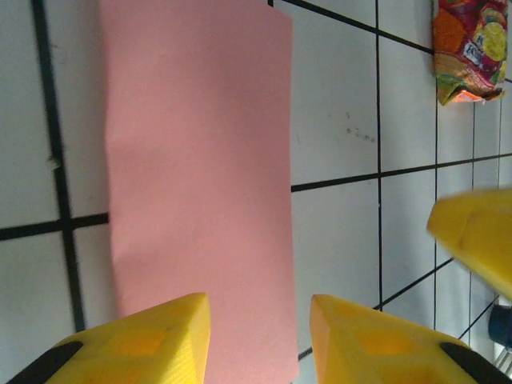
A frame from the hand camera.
Horizontal move in the image needed to bring the paper seen at (200, 68) to the snack packet: right.
Compared with the snack packet, the paper seen at (200, 68) is, in distance from the camera, closer.
